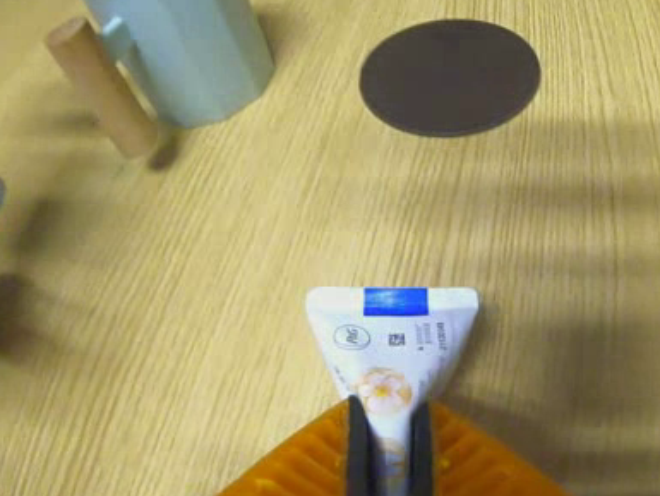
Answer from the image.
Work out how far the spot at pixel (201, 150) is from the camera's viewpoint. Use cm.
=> 26.8 centimetres or so.
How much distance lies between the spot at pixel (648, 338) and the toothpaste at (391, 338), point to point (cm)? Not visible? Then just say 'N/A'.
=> Around 9.2 centimetres.
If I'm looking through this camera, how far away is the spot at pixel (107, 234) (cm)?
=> About 25.4 centimetres from the camera.
